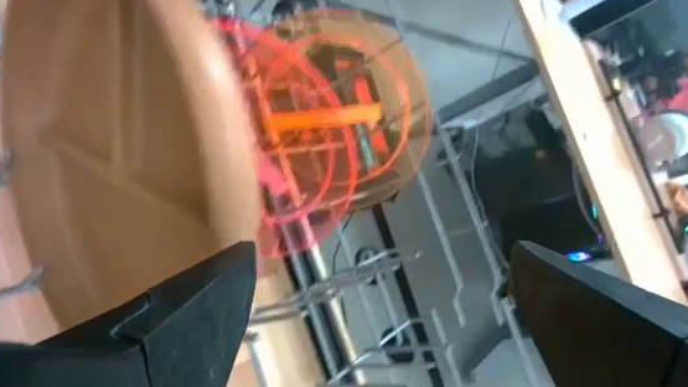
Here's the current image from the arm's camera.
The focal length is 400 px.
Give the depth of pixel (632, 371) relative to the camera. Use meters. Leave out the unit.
0.065
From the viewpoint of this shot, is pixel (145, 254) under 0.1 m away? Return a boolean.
false
